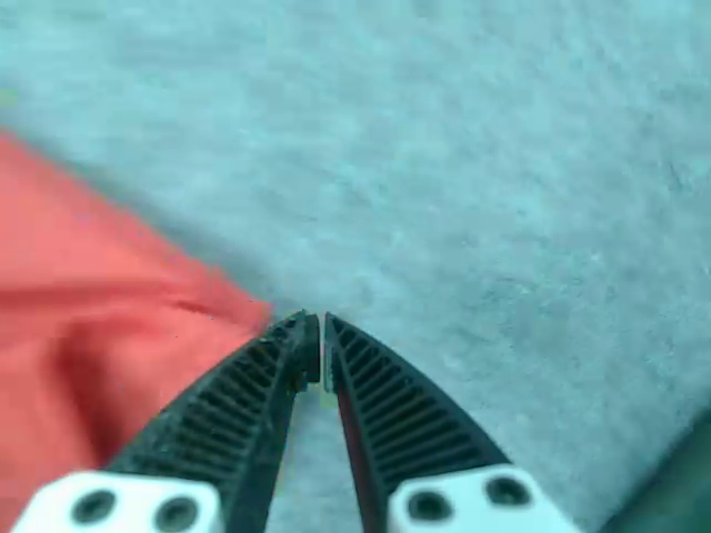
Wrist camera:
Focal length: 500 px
Q: When you look at this photo, can you tell me which of the two, point (421, 310) or point (549, 516), is positioned farther away from the camera that took it?
A: point (421, 310)
Q: camera to point (102, 370) distance pls
Use metres. No need to be exact.
A: ~0.17 m
Q: Need to know if point (124, 267) is further from the camera than point (518, 451). Write 1 for yes and 0 for no.
A: 0
Q: whether point (707, 303) is farther from the viewer than point (134, 481)
Write 1 for yes and 0 for no.
A: 1
